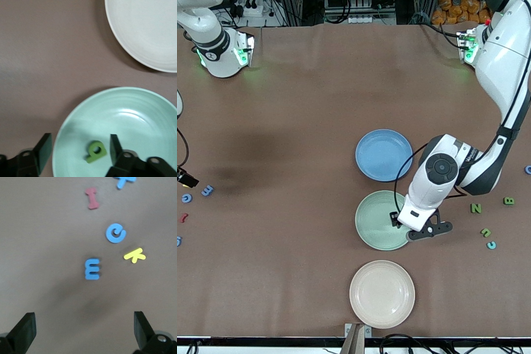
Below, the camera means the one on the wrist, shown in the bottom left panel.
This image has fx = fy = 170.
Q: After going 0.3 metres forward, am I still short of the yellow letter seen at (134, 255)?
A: No.
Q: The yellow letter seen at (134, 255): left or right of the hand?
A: right
